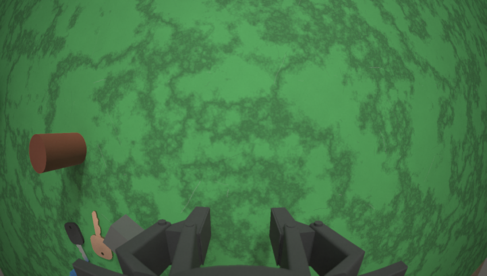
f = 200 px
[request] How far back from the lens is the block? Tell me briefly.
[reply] It's 11 centimeters away.
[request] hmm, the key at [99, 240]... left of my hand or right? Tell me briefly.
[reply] It's left for the key at [99, 240].
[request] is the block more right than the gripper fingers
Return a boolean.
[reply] False
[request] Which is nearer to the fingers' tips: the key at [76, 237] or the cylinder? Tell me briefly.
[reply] closer: the cylinder
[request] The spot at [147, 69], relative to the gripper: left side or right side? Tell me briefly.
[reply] From what I can see, left.
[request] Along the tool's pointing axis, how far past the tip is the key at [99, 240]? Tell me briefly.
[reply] About 1 centimeter along the axis.
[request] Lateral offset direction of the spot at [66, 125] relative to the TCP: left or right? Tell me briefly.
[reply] Easy: left.
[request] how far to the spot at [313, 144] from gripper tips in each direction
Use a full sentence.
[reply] It needs 5 centimeters to the right, 5 centimeters up and 2 centimeters forward.
